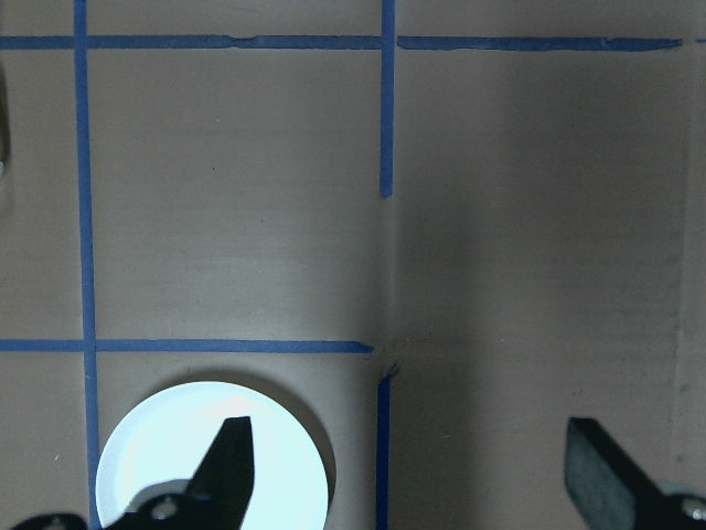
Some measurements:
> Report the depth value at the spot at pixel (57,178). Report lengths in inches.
15.8
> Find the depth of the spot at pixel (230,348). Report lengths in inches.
16.2
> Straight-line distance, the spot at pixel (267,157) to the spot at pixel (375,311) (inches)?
5.8
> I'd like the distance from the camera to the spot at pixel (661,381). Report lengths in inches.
16.0
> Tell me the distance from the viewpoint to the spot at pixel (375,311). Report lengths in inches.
16.0
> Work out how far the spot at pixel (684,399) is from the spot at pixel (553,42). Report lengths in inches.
11.8
